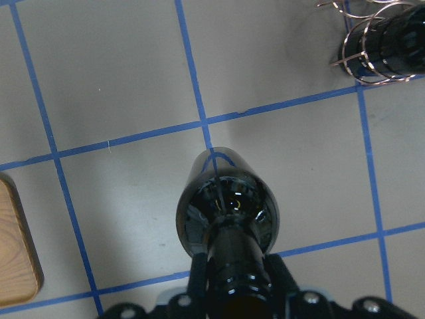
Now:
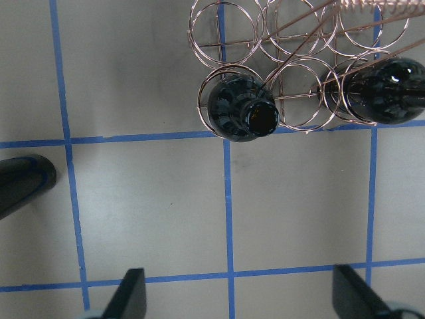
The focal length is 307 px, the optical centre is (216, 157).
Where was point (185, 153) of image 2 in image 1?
[320, 115]
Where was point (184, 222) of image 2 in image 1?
[326, 186]
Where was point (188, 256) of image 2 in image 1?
[335, 221]
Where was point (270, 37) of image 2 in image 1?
out of view
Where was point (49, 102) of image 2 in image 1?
[182, 86]
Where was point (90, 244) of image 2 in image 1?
hidden
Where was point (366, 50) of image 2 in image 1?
out of view
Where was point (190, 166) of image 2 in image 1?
[327, 127]
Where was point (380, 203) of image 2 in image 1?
out of view
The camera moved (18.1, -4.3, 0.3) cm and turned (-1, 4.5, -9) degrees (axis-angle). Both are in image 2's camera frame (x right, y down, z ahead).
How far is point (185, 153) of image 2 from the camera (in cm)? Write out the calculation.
Same point in image 1: (320, 115)
Lens distortion: small
Without the rotation = (320, 115) rotated by (1, -4.5, 9) degrees = (300, 125)
Disparity in x = 300 − 185 = 115 px
Pixels from centre = 300 − 216 = 84 px
Depth = (focal length × move right − pixels from centre × move ahead) / disparity = (307 × 18.1 − 84 × 0.3) / 115 = (5556.7 − 25.2) / 115 = 5531.5 / 115 = 48.1 cm
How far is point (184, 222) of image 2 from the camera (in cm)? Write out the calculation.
Same point in image 1: (326, 186)
Lens distortion: small
Without the rotation = (326, 186) rotated by (1, -4.5, 9) degrees = (294, 195)
Disparity in x = 294 − 184 = 110 px
Pixels from centre = 294 − 216 = 78 px
Depth = (focal length × move right − pixels from centre × move ahead) / disparity = (307 × 18.1 − 78 × 0.3) / 110 = (5556.7 − 23.4) / 110 = 5533.3 / 110 = 50.3 cm
